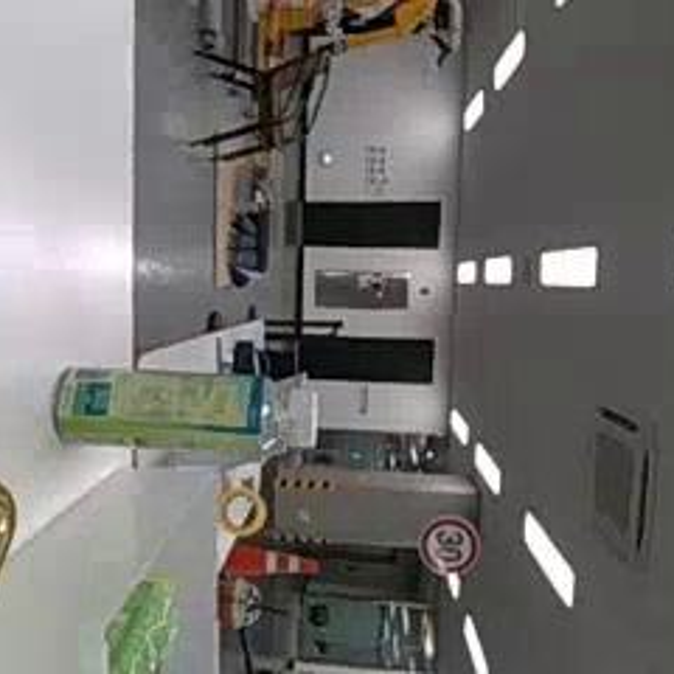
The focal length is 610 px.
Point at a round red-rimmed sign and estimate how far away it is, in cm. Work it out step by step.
Location: (450, 540)
Opposite edges: (419, 546), (478, 546)
Apparent size = 478 - 419 = 59 px
Physical size ≈ 43.9 cm
Distance from the camera = focal length * physical size / apparent size = 610 * 43.9 / 59 = 453.9 cm
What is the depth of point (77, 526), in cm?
41.9
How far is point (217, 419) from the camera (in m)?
0.40
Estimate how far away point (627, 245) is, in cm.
387.7
